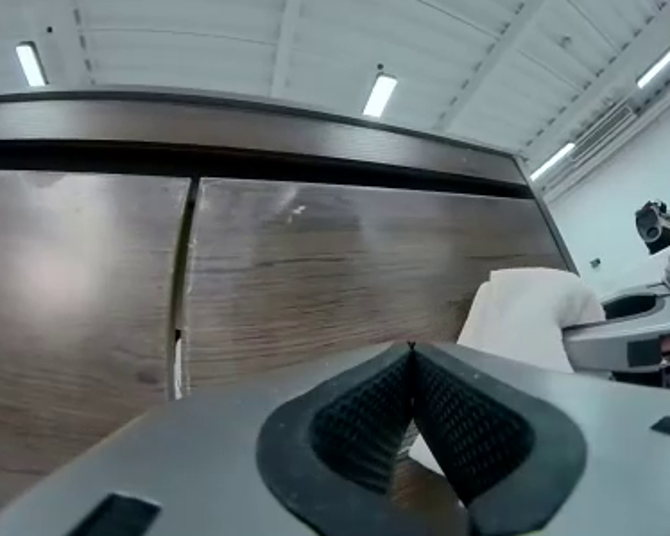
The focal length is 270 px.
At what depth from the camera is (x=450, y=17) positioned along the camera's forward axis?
61.31 inches

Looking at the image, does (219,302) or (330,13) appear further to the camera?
(330,13)

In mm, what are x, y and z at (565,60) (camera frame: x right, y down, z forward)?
(2514, -2314, 1739)

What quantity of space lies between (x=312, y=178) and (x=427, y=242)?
113 millimetres

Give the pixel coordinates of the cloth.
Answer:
(525, 312)

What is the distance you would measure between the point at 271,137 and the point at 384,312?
0.549 ft

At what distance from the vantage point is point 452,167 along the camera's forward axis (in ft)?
0.848

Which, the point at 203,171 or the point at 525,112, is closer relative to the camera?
the point at 203,171

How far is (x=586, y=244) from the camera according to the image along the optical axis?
11.546 ft

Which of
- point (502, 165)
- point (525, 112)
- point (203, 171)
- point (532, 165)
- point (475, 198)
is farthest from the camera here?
point (532, 165)

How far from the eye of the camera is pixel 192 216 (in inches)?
7.36

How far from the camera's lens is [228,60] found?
1.982 meters

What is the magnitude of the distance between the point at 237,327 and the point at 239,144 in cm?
13.7

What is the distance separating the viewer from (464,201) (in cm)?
24.8

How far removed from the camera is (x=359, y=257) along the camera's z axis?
0.201 metres

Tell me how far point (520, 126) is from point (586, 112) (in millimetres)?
1027

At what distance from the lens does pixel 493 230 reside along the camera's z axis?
0.798 ft

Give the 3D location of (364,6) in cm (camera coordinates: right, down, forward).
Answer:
(10.6, -205.0, 154.4)
